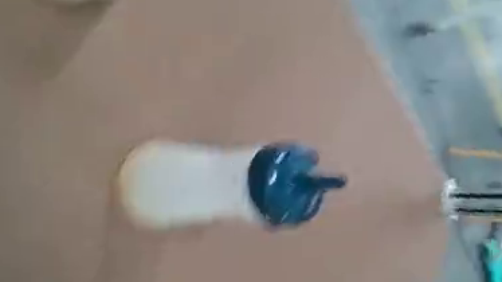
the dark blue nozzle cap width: 6.0 cm
